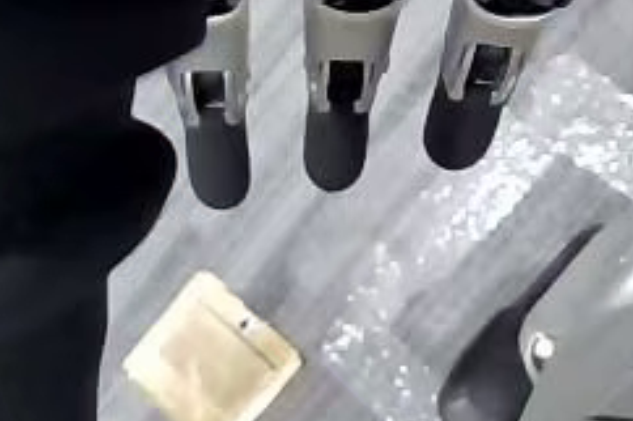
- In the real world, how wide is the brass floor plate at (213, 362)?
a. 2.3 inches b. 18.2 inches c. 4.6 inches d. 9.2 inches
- c.
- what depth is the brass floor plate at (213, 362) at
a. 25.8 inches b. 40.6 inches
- a.
